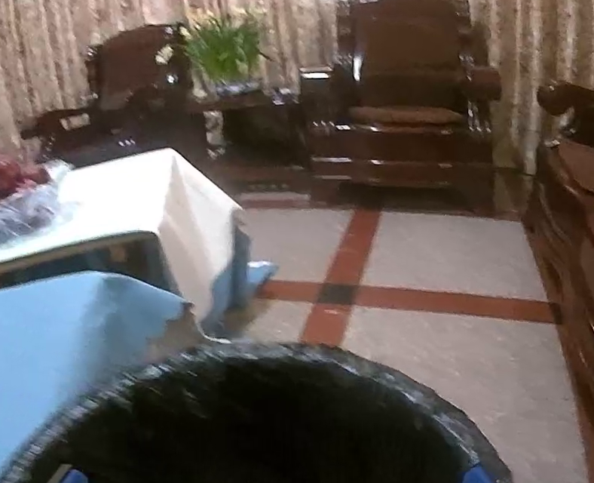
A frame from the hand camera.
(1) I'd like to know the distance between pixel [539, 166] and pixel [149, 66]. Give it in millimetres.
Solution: ~2169 millimetres.
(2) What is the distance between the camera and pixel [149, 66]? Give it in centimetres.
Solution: ~257.1 centimetres.
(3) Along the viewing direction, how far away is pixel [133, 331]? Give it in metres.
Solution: ~0.548 metres.
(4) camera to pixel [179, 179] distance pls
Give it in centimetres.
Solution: ~102.7 centimetres.
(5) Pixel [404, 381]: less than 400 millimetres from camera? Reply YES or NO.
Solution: YES.
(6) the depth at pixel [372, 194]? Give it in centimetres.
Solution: ~205.0 centimetres.
